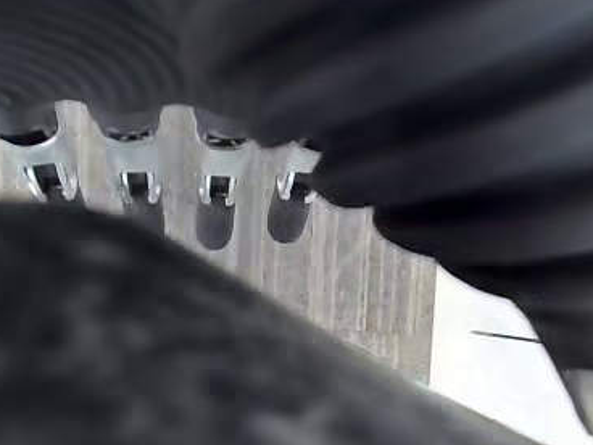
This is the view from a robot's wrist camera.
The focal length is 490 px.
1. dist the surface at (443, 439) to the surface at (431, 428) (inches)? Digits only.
0.1
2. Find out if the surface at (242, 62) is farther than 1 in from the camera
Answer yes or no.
Yes.
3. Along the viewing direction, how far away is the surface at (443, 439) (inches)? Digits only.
2.8
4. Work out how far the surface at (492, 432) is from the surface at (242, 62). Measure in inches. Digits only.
2.7
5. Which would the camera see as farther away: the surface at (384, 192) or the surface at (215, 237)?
surface at (215, 237)
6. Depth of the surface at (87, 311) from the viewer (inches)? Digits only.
2.6
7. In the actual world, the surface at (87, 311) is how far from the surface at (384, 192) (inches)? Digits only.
1.9
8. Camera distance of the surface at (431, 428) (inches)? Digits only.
2.8
